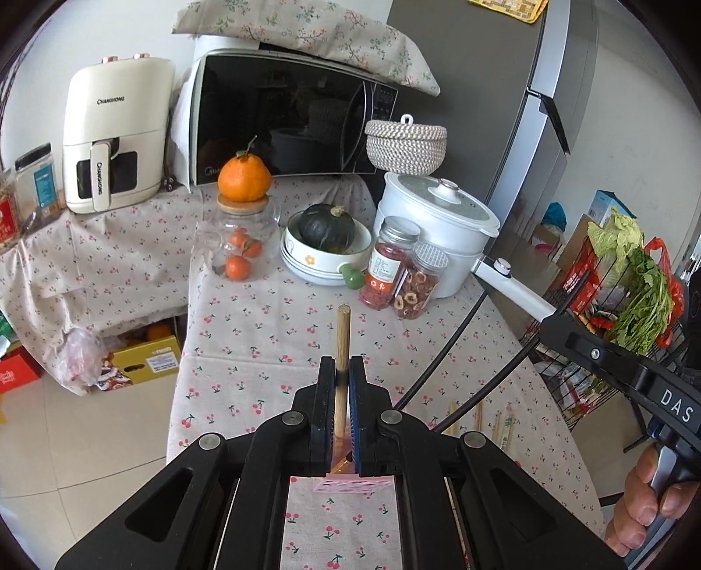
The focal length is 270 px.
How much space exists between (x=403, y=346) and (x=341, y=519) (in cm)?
26.8

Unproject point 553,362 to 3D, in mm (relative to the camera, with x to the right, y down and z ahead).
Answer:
(515, 163, 494)

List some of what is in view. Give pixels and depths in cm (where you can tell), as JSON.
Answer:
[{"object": "air fryer", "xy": [114, 131]}, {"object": "squash", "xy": [327, 246], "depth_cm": 43.5}, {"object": "vegetable rack", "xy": [626, 281]}, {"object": "pink utensil holder", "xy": [350, 485], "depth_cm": 19.7}, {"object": "microwave", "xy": [289, 123], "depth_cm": 44.0}, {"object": "white pot", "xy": [438, 228], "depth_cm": 39.4}]

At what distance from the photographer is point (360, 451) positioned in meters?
0.07

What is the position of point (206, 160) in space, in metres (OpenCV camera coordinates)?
(-0.238, -0.235, 0.382)

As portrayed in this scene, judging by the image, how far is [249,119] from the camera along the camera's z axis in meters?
0.38

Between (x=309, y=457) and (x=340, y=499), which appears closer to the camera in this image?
(x=309, y=457)

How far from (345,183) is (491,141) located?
1.372 ft

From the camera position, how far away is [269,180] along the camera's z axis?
0.37 m

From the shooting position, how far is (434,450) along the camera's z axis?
6.2 centimetres

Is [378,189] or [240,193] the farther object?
[378,189]

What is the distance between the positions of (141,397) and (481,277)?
818mm

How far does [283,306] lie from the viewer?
40.8 cm

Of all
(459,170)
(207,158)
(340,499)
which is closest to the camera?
(340,499)

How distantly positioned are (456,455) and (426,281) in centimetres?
36.0

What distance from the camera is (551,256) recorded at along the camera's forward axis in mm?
2065

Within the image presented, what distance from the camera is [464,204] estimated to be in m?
0.45

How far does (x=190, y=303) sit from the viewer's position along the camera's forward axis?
16.12 inches
